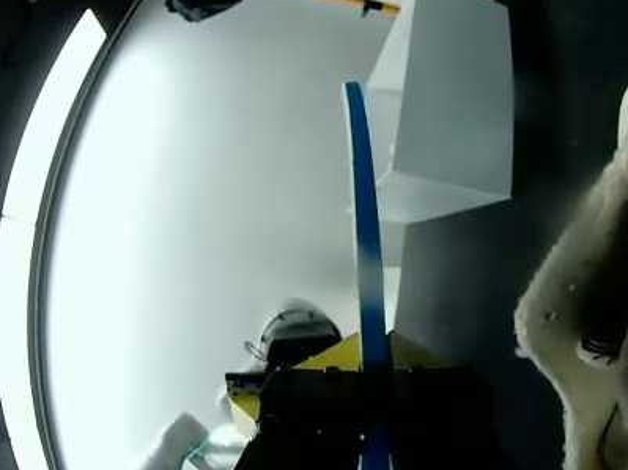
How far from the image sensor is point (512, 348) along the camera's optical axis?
27.2cm

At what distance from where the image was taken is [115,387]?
154.3 cm

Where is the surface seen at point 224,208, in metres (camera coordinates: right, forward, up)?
(-0.437, 1.574, 0.124)

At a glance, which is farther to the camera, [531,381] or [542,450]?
[531,381]

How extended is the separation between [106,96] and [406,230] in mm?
1919

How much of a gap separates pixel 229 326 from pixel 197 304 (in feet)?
0.618

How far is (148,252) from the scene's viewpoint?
1.575m

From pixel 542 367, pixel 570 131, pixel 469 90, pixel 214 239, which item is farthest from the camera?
pixel 214 239

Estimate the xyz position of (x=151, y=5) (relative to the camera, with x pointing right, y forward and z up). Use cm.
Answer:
(-116.0, 162.3, 144.8)

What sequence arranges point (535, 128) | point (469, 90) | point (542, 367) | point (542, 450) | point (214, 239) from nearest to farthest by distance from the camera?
point (542, 367)
point (542, 450)
point (535, 128)
point (469, 90)
point (214, 239)

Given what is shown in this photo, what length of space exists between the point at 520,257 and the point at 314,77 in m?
1.577

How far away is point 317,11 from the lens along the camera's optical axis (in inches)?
63.66

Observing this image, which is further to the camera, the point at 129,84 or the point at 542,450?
the point at 129,84

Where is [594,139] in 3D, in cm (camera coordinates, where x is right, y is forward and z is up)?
(22.2, 19.0, 7.7)

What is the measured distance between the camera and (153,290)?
1566 mm

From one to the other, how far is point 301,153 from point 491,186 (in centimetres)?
133.6

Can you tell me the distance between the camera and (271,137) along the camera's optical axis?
1.587 m

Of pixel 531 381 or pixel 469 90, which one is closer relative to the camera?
pixel 531 381

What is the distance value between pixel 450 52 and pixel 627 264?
310 mm

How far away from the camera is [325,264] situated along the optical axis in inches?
61.06

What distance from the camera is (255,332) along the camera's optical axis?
60.70 inches

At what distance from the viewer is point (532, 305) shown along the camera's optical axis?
0.135 metres

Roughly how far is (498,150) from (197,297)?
1519mm
